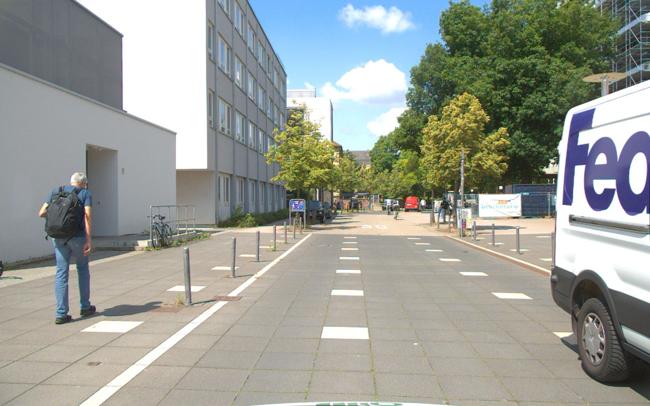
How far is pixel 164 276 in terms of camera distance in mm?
11124

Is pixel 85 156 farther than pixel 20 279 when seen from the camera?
Yes

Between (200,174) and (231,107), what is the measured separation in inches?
251

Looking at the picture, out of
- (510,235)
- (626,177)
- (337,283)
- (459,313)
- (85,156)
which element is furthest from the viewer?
(510,235)

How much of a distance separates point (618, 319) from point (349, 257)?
1107 centimetres

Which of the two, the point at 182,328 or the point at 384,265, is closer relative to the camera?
the point at 182,328

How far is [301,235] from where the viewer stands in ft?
83.8

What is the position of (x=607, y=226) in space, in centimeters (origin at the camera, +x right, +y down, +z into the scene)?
(238, 22, 470)

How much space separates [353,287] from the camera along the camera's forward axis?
33.1 ft

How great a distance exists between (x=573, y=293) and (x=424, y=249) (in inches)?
515

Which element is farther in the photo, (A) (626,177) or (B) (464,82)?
(B) (464,82)

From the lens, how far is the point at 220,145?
32.4 meters

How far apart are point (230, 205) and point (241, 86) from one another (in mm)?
8890

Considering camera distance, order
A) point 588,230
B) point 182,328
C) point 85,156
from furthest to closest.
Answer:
point 85,156
point 182,328
point 588,230

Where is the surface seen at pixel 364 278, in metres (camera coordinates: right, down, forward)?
(0.72, 1.57, 11.43)

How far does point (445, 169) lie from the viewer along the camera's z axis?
96.9ft

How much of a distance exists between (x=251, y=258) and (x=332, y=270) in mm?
3254

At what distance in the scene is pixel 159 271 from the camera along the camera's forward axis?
39.6 ft

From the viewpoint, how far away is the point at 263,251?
17.1 metres

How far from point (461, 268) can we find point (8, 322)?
31.6 feet

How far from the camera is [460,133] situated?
92.9ft

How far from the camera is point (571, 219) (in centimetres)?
554

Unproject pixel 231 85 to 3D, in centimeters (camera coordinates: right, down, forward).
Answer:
(-643, -711, 3550)
